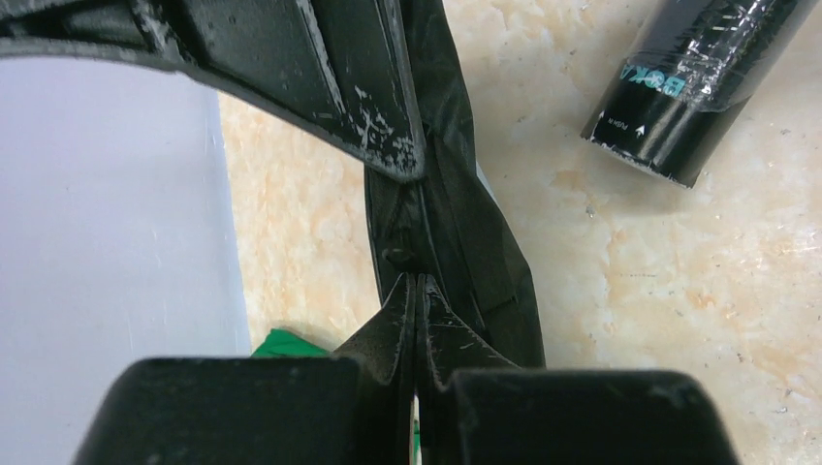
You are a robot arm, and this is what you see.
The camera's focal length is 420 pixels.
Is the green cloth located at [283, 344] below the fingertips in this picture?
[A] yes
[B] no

[A]

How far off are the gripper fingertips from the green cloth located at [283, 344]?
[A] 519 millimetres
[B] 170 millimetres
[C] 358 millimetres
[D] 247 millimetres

[C]

